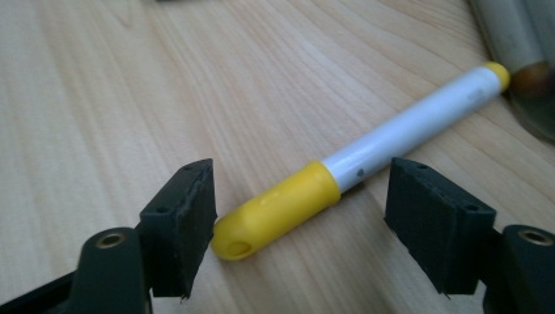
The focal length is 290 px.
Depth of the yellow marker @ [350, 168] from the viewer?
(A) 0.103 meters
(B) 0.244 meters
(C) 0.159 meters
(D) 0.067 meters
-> A
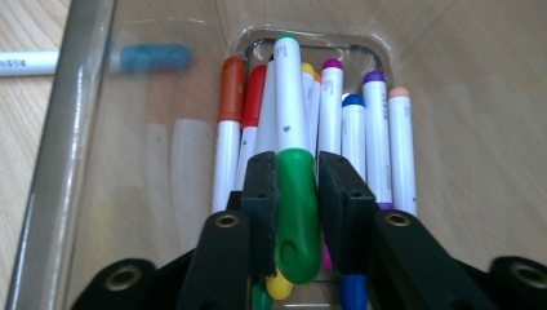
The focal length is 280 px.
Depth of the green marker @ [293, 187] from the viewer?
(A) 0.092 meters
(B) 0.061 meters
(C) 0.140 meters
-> A
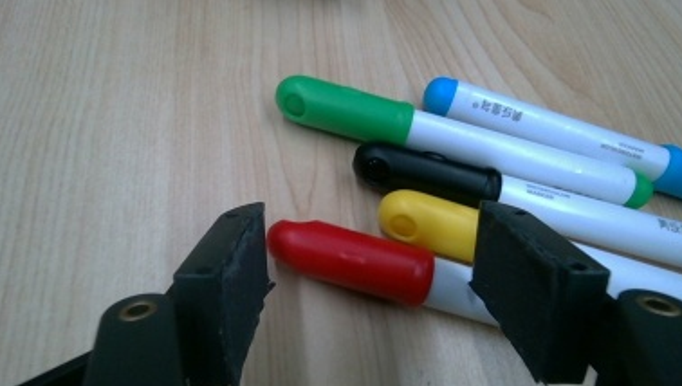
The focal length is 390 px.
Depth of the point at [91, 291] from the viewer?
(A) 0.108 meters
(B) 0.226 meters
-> A
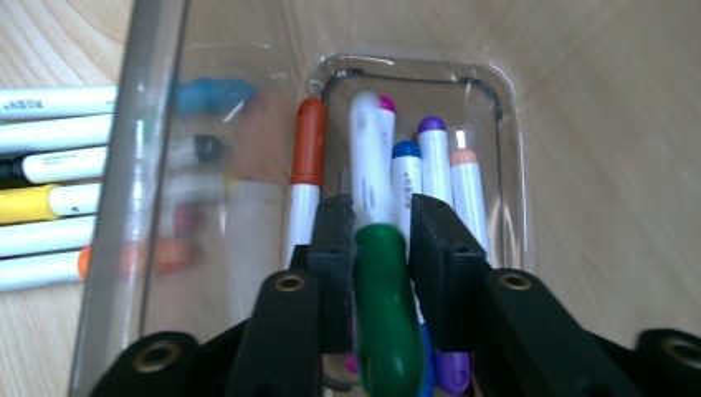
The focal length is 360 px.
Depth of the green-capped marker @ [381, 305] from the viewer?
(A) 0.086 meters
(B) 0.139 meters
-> A
